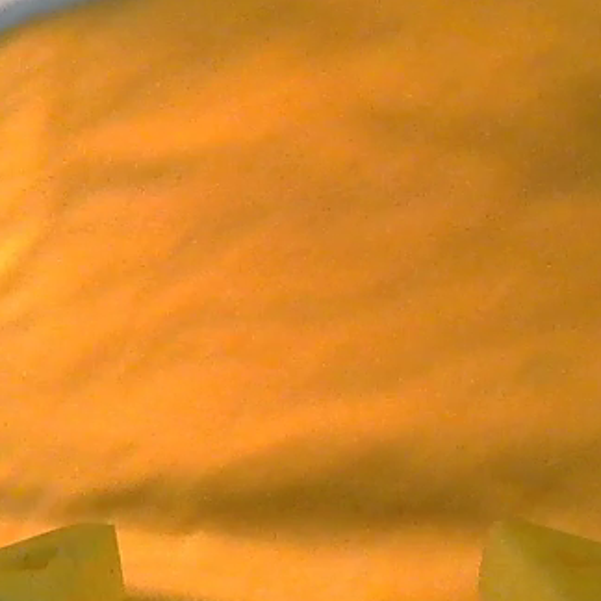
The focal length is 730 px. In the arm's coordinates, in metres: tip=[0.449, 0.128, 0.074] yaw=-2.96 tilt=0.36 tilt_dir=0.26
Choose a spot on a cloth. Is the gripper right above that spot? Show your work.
Cloth: pixel (440, 210)
Going straight down, the gripper lands at: (405, 330)
Offset right in the picture: about 0.005 m
Offset up in the picture: about 0.026 m
Picture right, in the arm's axes = (cos(yaw), sin(yaw)) = (cos(-2.96), sin(-2.96)) = (-0.984, -0.181)
Picture up, in the arm's axes = (-sin(yaw), cos(yaw)) = (0.181, -0.984)
Move = offset right * picture right + offset up * picture up = 0.005 * (-0.984, -0.181) + 0.026 * (0.181, -0.984) = (0.000, -0.026) m
New position = tip + move = (0.449, 0.128) + (0.000, -0.026) = (0.449, 0.102) m
Length of the move = sqrt(0.000^2 + (-0.026)^2) = 0.026 m
Lined up (within 0.02 m)? 0.026 >= 0.02, so no
